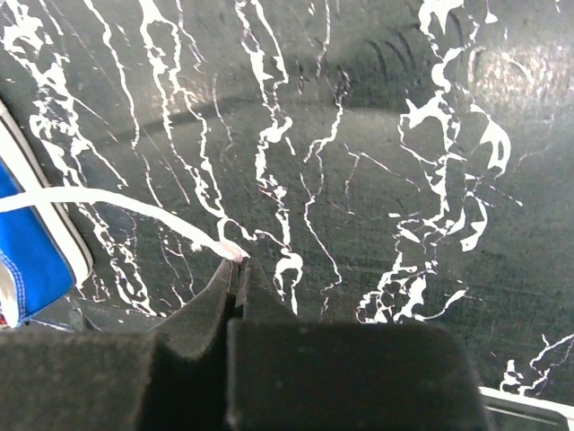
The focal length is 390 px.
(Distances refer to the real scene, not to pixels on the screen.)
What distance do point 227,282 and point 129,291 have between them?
0.313 metres

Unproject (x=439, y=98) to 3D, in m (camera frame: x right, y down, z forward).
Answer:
(0.073, -0.056, 0.193)

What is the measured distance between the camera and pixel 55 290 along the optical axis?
35.0 centimetres

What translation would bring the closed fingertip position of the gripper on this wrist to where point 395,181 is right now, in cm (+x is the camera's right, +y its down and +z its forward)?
(7.9, -3.8, 7.6)

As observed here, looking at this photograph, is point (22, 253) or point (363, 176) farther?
point (22, 253)

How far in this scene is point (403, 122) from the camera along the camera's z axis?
20.5 centimetres

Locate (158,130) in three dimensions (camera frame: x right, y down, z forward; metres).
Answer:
(-0.087, -0.057, 0.257)

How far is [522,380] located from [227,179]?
249mm

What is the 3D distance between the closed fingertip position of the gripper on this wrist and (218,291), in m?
0.044

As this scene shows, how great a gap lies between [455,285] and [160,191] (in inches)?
8.45

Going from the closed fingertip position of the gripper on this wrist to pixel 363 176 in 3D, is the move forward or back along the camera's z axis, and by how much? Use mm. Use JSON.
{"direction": "forward", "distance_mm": 81}

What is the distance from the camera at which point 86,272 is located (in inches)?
14.59

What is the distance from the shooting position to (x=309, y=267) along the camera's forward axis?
28.4 cm

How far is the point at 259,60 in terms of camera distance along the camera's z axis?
209 millimetres

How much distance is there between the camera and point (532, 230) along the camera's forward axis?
216 mm

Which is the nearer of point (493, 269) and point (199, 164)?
point (493, 269)

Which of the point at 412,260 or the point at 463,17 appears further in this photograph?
the point at 412,260

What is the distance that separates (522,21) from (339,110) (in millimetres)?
86

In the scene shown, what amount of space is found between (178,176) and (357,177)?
0.126 m

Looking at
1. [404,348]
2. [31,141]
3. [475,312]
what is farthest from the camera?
[31,141]

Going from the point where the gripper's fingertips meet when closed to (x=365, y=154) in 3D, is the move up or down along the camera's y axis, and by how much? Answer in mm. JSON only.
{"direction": "up", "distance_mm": 53}

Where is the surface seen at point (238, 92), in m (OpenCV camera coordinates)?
(-0.029, -0.071, 0.223)

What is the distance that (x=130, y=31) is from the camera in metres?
0.222

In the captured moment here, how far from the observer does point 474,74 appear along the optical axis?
18.2cm

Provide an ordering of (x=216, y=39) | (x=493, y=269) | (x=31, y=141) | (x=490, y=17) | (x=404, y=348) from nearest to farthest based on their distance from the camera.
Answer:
(x=404, y=348), (x=490, y=17), (x=216, y=39), (x=493, y=269), (x=31, y=141)

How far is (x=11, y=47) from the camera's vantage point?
256mm

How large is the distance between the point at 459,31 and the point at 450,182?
76 millimetres
